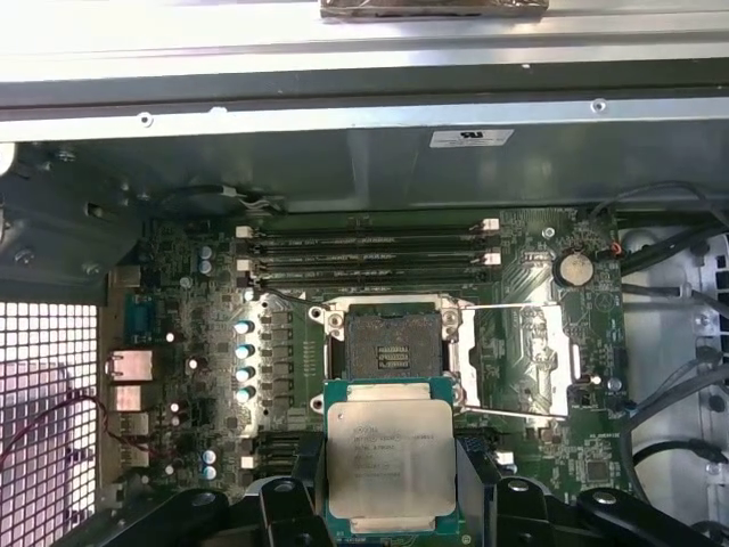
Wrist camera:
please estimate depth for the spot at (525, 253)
0.281 meters
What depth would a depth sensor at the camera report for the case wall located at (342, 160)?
0.196 meters
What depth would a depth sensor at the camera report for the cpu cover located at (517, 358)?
0.277 meters
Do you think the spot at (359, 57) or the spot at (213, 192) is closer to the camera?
the spot at (359, 57)
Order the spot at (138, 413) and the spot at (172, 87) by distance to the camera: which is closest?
the spot at (172, 87)
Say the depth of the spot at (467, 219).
0.282 meters
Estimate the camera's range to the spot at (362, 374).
0.275 meters
